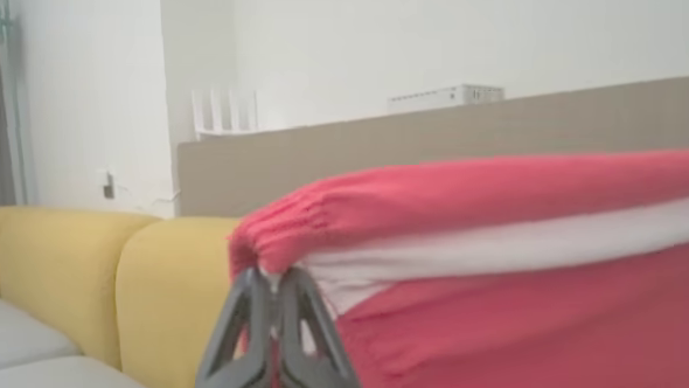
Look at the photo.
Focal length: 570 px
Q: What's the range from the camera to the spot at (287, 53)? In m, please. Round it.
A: Roughly 1.7 m
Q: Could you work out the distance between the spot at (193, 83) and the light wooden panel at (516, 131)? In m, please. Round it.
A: Roughly 1.1 m
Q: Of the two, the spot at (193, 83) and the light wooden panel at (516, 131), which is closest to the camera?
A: The light wooden panel at (516, 131)
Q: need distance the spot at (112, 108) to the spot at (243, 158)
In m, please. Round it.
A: Roughly 0.8 m
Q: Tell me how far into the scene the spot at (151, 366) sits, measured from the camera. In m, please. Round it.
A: Roughly 1.2 m
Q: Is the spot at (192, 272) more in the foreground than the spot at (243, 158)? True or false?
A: True
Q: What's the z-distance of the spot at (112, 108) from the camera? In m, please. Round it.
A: Roughly 2.0 m
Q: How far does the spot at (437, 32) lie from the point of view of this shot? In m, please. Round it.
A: Roughly 1.4 m
